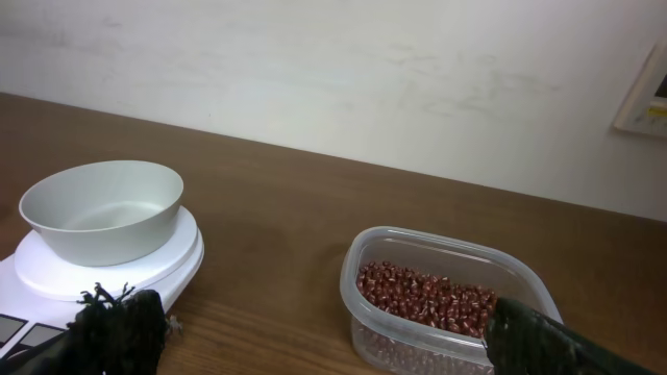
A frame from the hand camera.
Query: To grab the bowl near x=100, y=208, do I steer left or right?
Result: Easy: left.
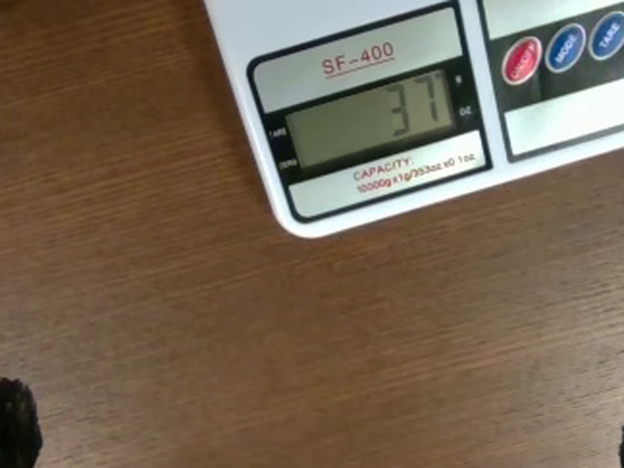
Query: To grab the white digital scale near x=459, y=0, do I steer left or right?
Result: Easy: right.
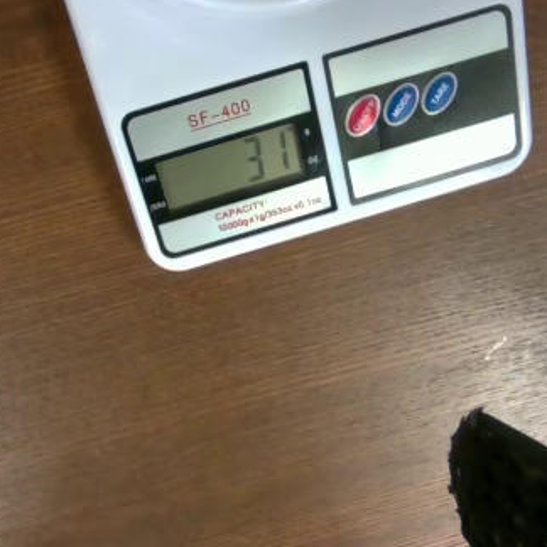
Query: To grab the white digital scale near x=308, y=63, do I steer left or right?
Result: Easy: right.
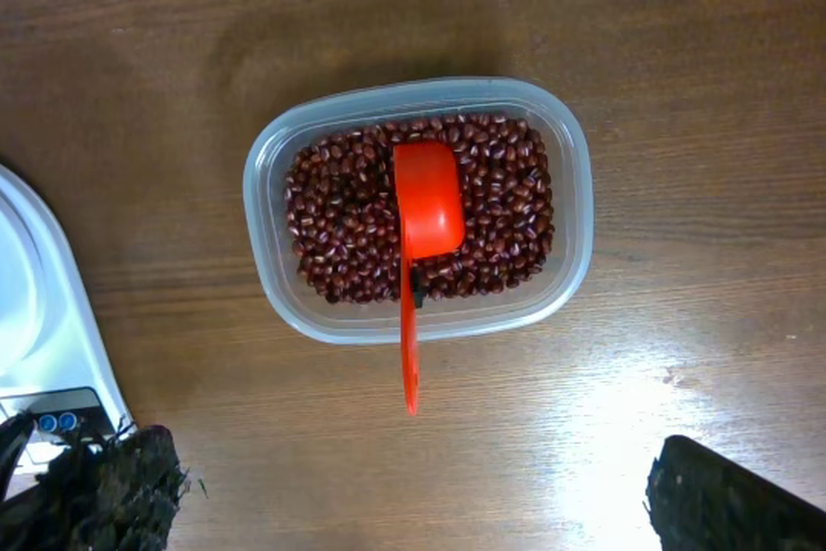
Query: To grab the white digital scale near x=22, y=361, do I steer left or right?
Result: Easy: left.
